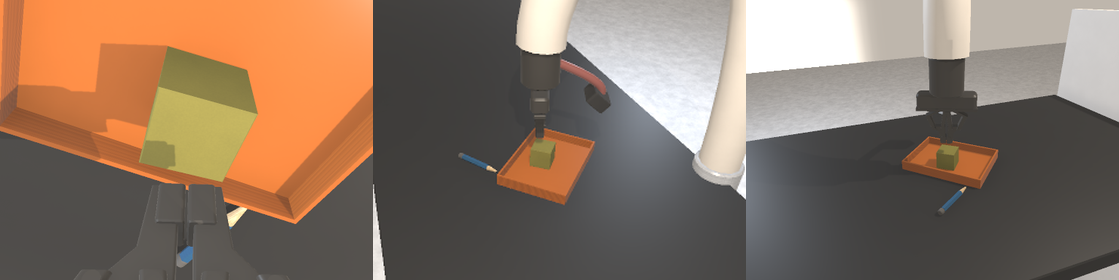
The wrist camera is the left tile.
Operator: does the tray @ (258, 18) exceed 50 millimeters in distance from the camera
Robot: yes
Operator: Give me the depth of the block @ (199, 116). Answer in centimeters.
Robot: 10.9 centimeters
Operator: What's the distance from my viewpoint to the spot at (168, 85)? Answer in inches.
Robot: 4.2 inches
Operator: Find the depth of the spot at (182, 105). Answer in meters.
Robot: 0.107 meters
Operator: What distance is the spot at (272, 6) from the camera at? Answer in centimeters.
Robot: 12.0 centimeters
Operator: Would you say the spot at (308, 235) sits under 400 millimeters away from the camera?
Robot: yes
